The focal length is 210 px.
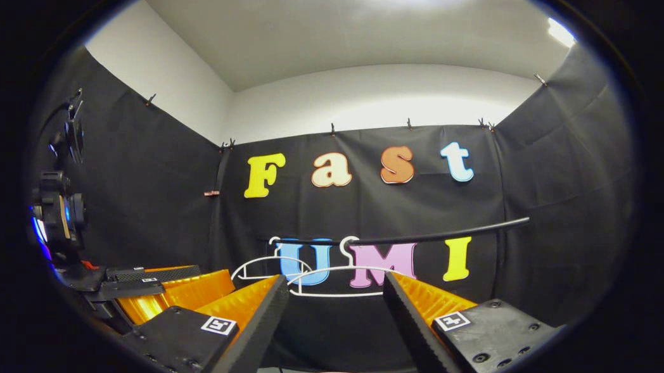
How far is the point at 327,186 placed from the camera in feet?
3.620

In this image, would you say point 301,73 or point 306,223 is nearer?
point 306,223

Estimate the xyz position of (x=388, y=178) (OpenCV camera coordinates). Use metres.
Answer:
(0.303, -0.050, 1.061)

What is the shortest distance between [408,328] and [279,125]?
6.059 feet

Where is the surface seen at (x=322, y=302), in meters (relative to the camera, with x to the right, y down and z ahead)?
(-0.049, 0.668, 0.870)

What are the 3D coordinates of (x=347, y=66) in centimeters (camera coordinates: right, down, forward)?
(17.7, -153.7, 191.3)

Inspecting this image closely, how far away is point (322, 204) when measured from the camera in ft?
3.520

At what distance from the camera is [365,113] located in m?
1.597

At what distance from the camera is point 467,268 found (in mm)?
791

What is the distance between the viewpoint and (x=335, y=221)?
1.029 metres

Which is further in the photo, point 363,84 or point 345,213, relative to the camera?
point 363,84

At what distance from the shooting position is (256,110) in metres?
1.835

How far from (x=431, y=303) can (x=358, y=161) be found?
3.500ft

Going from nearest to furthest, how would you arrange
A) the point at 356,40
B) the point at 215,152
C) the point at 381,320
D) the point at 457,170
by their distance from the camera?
1. the point at 381,320
2. the point at 457,170
3. the point at 215,152
4. the point at 356,40

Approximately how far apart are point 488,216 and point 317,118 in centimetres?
153.6

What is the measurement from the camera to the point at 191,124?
4.578 feet

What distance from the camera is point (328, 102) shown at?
5.639 feet

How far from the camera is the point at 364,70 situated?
1840mm

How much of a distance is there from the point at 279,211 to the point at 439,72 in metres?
2.271

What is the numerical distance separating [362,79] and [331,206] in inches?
61.81

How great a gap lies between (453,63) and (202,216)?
302.7 centimetres

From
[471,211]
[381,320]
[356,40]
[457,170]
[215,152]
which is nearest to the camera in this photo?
[381,320]

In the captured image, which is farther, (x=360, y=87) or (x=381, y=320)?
(x=360, y=87)
